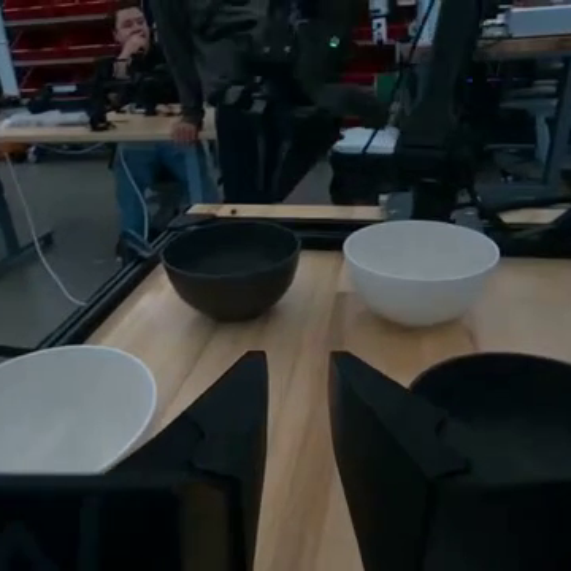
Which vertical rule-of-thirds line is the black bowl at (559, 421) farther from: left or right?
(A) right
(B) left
(B) left
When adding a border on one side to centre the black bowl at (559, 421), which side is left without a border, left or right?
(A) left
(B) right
(A) left
